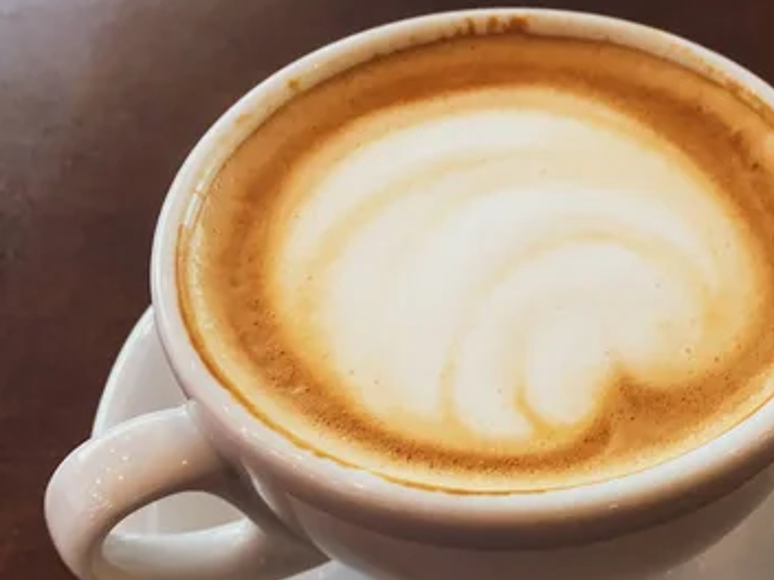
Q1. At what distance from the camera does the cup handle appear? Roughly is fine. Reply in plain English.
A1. 30 centimeters from the camera.

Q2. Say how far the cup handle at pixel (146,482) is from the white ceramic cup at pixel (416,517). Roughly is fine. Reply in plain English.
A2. Roughly 5 centimeters.

